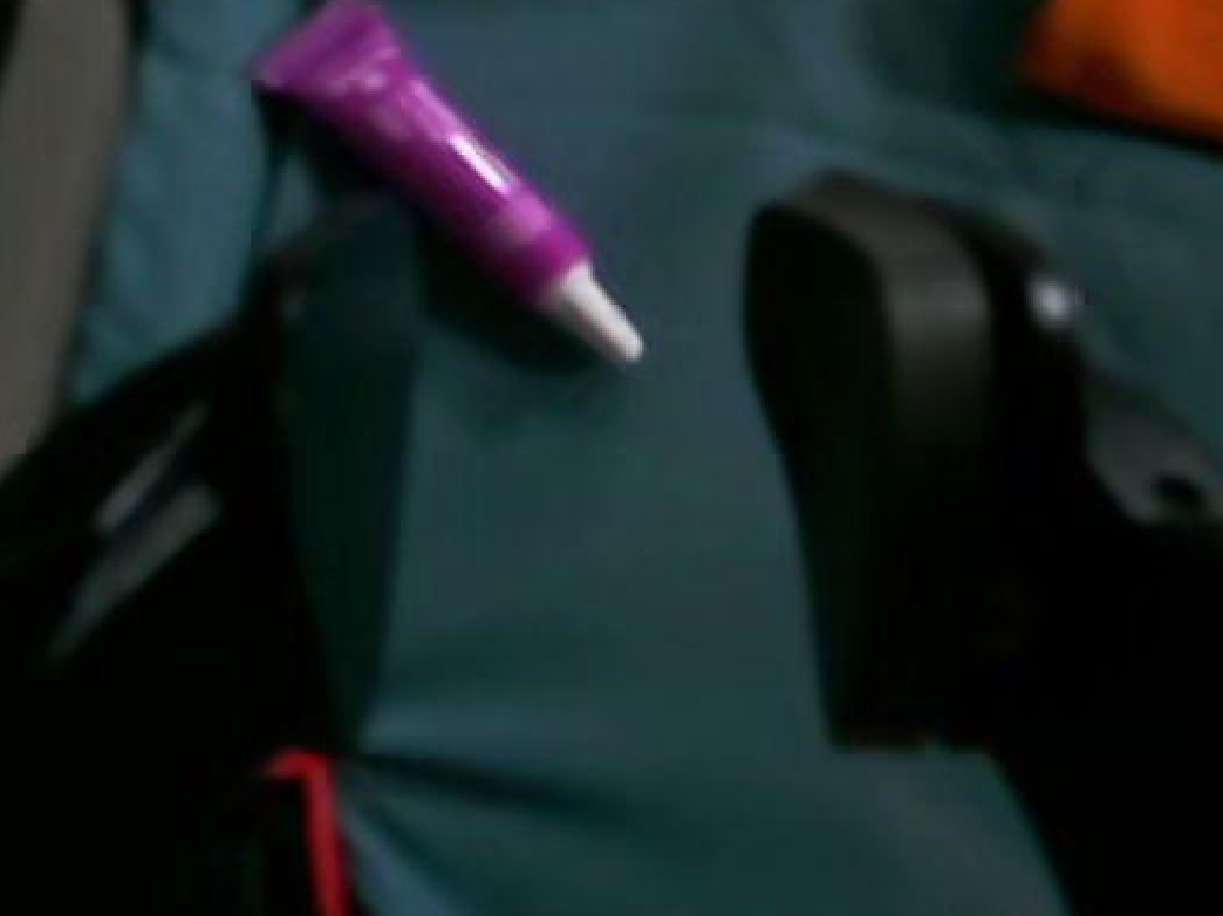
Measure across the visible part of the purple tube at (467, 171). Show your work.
Actual size ~ 7.1 cm
Endpoints: (298, 29), (606, 288)
Size in the image = sqrt((606 - 298)**2 + (288 - 29)**2) = 402 px
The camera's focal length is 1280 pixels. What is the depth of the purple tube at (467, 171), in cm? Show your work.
Distance = focal length * actual size / size in the image = 1280 * 7.1 / 402 = 22.6 cm
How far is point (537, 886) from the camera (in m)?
0.211
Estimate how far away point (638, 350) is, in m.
0.220
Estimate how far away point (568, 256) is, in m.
0.217
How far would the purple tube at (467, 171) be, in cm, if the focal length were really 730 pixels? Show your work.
Distance = focal length * actual size / size in the image = 730 * 7.1 / 402 = 12.9 cm
